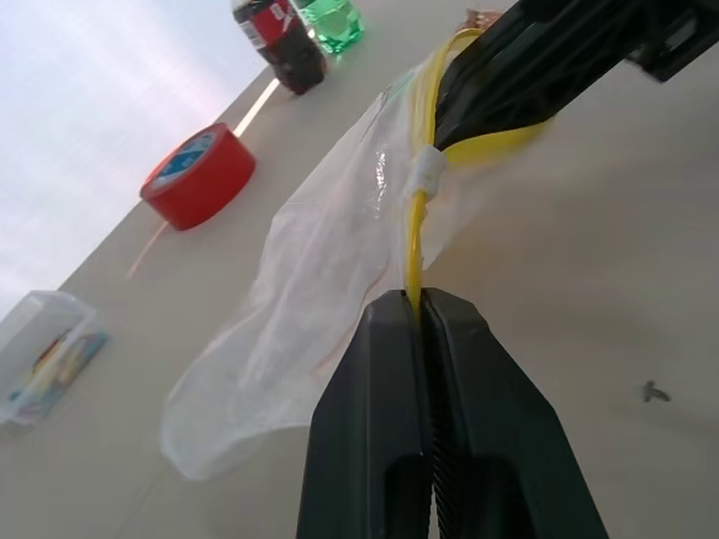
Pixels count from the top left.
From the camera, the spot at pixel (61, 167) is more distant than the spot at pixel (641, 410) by 23.1 inches.
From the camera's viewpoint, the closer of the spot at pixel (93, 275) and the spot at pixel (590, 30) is the spot at pixel (590, 30).
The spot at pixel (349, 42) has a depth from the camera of 22.7 inches.
